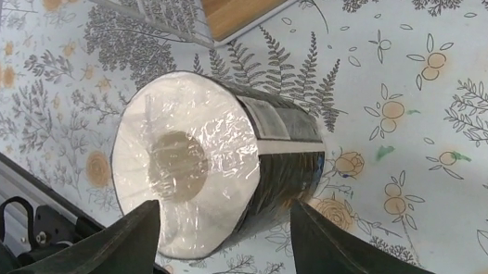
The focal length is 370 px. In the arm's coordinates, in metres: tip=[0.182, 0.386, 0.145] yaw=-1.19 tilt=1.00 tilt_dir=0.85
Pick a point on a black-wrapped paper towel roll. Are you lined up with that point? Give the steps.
Black-wrapped paper towel roll: at (225, 154)
Going straight down, the gripper lands at: (264, 201)
Gap right in the image ~ -0.015 m
Gap up in the image ~ 0.023 m
Image right, in the arm's axes = (cos(yaw), sin(yaw)) = (cos(-1.19), sin(-1.19)) = (0.372, -0.928)
Image up, in the arm's axes = (-sin(yaw), cos(yaw)) = (0.928, 0.372)
Move = gap right * image right + gap up * image up = -0.015 * (0.372, -0.928) + 0.023 * (0.928, 0.372) = (0.016, 0.022) m
Target = tip + move = (0.182, 0.386) + (0.016, 0.022) = (0.198, 0.408) m
Distance to move = sqrt(0.016**2 + 0.022**2) = 0.027 m
Lined up (within 0.02 m)? 0.027 >= 0.02, so no
